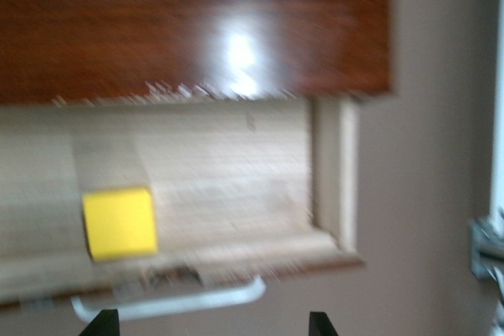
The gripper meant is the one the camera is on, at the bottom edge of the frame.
TCP correction for the yellow block at (119, 224):
left 3 in; up 1 in
